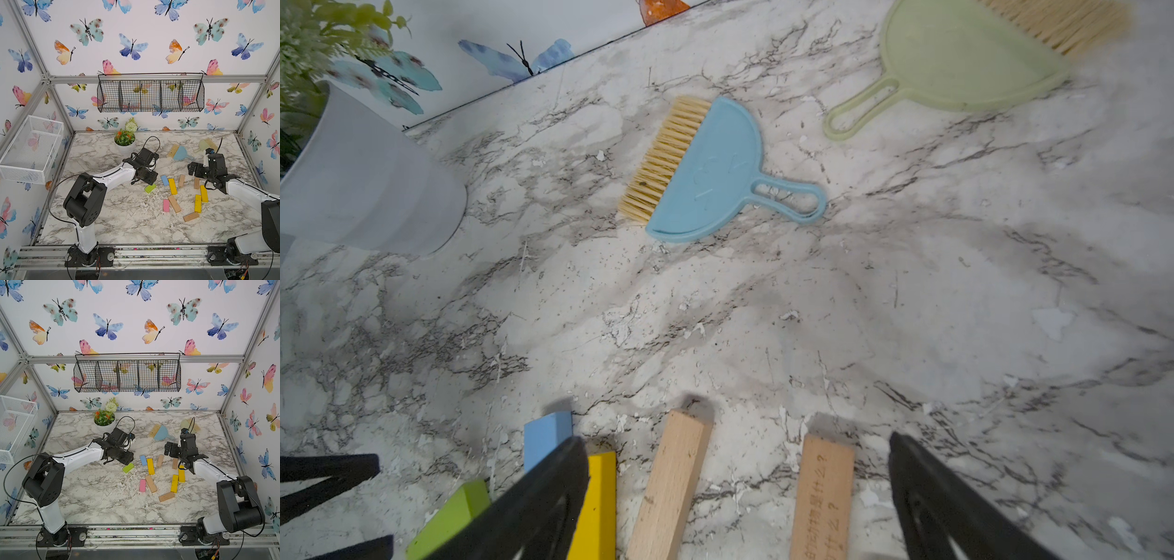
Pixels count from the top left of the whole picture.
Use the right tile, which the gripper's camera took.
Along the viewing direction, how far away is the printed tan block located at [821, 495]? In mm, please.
Approx. 153mm
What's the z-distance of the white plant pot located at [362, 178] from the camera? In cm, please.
Approx. 25.6cm
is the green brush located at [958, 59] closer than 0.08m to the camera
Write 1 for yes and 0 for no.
0
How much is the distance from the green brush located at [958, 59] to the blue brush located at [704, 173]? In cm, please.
Approx. 18.1cm
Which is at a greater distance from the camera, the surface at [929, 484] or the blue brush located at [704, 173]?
The blue brush located at [704, 173]
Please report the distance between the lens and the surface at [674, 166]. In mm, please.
Approx. 253mm
